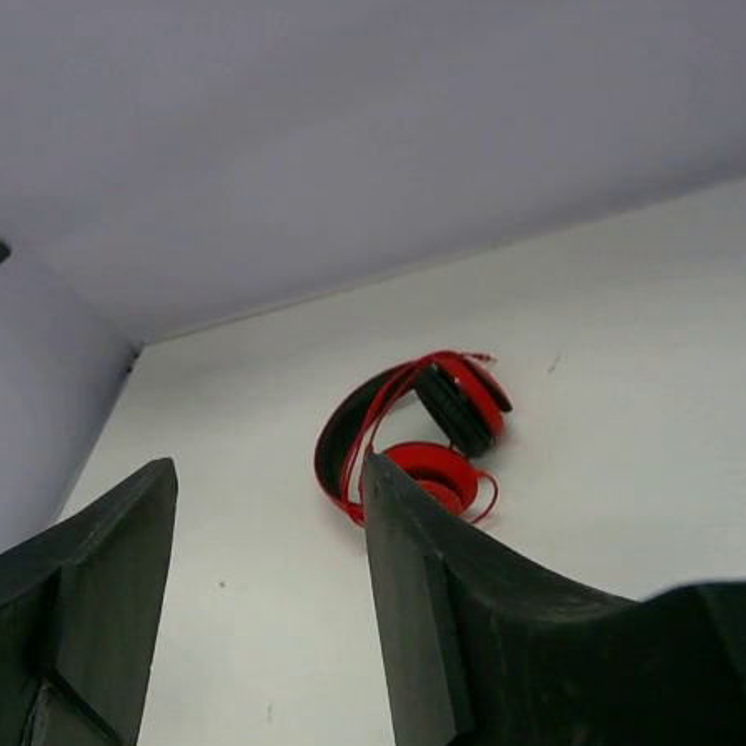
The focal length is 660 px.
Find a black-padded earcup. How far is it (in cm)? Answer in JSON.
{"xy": [448, 407], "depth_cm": 53.6}
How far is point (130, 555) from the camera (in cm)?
10.7
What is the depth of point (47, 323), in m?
1.00
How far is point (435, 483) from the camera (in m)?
0.51
